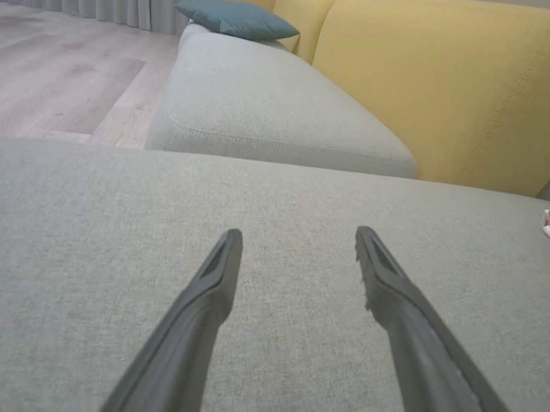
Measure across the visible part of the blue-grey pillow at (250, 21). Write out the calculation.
Physical span ~ 65.1 cm
Edge pixels: (176, 5), (299, 32)
Apparent span = sqrt((299 - 176)**2 + (32 - 5)**2) = 126 px
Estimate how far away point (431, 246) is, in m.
0.271
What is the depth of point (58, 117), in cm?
103.5
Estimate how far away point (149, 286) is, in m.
0.168
